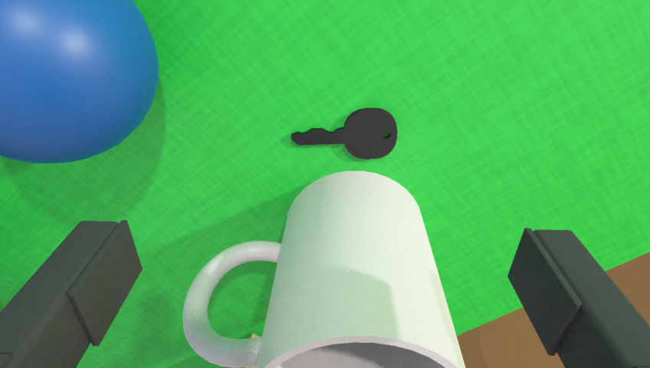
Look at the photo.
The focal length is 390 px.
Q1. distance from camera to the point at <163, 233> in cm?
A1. 22.9cm

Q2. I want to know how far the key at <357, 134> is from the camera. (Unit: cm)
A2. 18.8cm

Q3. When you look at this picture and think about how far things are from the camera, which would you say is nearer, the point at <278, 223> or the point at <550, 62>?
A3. the point at <550, 62>

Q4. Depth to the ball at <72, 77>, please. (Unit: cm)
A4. 11.6cm

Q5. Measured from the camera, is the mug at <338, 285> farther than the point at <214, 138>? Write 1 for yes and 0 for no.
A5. 0

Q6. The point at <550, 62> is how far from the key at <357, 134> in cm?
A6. 8.9cm

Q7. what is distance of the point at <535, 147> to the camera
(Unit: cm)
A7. 19.1cm

